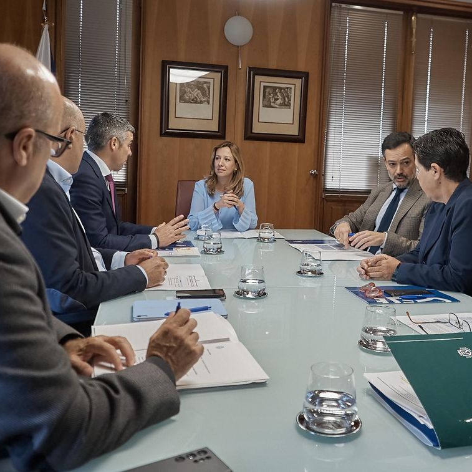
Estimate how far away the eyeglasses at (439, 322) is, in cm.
166.0
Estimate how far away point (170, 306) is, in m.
1.708
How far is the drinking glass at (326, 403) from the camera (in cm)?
99.9
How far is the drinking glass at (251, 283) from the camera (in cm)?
195.1
